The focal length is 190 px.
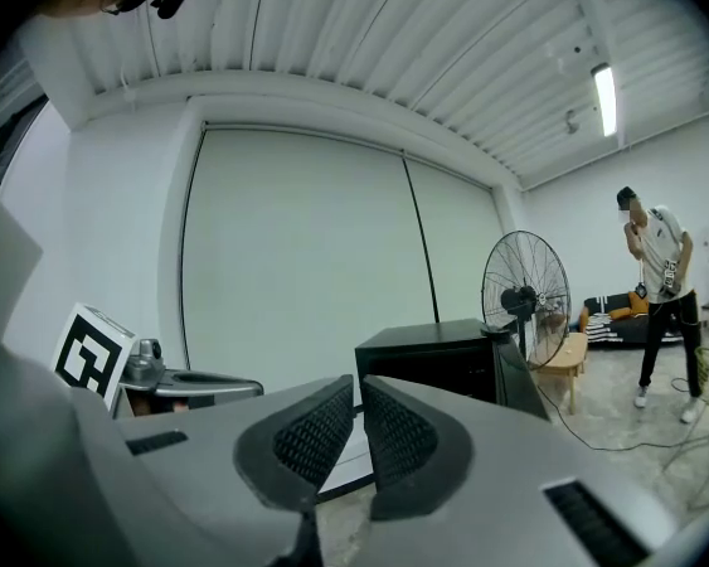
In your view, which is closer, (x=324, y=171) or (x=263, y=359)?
(x=263, y=359)

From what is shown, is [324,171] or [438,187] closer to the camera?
[324,171]

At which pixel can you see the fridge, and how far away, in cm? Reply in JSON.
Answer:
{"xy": [431, 354], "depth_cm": 42.7}

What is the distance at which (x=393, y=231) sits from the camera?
1.456 m

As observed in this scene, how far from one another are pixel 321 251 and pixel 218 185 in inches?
31.66

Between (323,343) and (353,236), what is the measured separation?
0.740 metres

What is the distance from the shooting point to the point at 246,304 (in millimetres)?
979

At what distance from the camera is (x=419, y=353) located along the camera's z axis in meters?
0.436

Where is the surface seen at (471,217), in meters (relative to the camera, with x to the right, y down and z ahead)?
(1.393, -0.797, 1.992)

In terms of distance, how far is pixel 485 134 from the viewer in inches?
65.15

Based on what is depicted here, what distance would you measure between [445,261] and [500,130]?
6.114ft

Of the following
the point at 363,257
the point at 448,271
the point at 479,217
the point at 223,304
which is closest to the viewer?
the point at 223,304

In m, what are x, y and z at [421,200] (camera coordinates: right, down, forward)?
(0.626, -0.782, 1.661)

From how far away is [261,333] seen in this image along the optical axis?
986 mm

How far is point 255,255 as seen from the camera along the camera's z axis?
3.403ft

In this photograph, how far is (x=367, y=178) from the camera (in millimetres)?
1447

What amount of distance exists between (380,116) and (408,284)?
4.833ft

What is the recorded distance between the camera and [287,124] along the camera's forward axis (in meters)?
1.217
